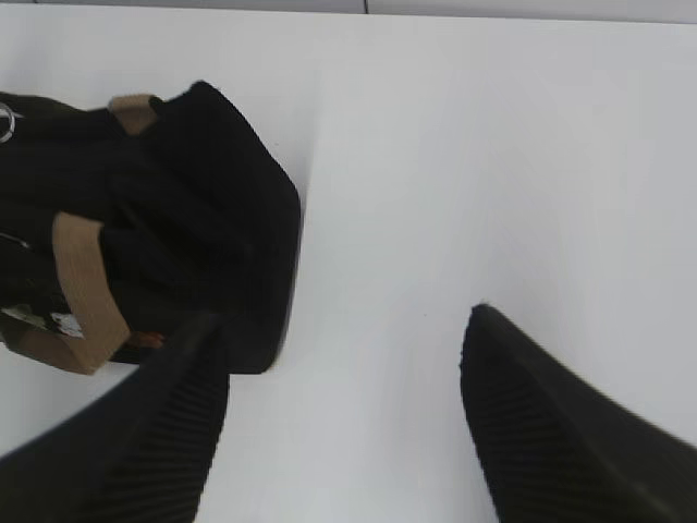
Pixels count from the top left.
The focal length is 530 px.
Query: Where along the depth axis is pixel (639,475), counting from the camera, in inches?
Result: 2.5in
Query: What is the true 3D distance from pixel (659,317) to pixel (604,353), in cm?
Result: 4.9cm
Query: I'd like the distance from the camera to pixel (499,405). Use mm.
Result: 98mm
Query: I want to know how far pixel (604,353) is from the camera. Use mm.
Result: 393mm
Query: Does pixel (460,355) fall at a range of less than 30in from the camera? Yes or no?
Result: yes
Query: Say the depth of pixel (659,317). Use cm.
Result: 39.7cm
